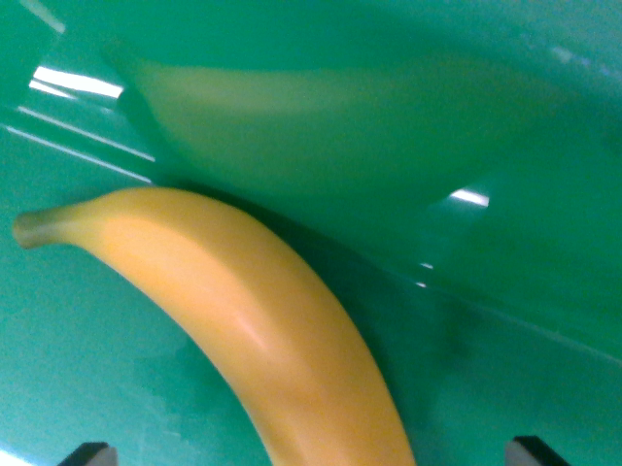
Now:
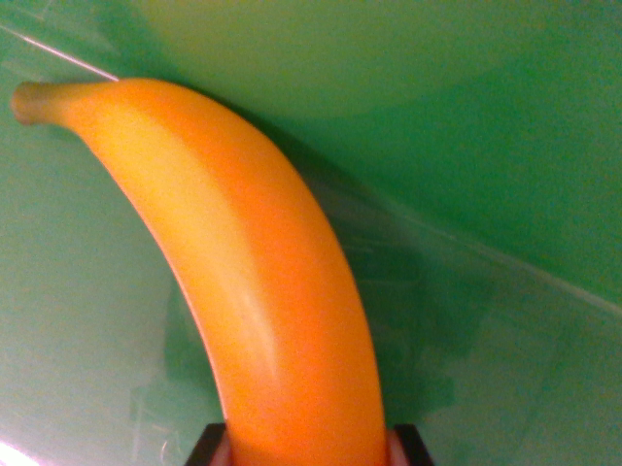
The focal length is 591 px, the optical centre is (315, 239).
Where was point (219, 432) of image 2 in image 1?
on the gripper
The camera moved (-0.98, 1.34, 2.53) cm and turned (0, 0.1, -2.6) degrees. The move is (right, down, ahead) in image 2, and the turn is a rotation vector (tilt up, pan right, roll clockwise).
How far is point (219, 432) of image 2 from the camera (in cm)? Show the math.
Same point in image 1: it moves with the camera, so can't triangulate
Depth ≈ 14.5 cm
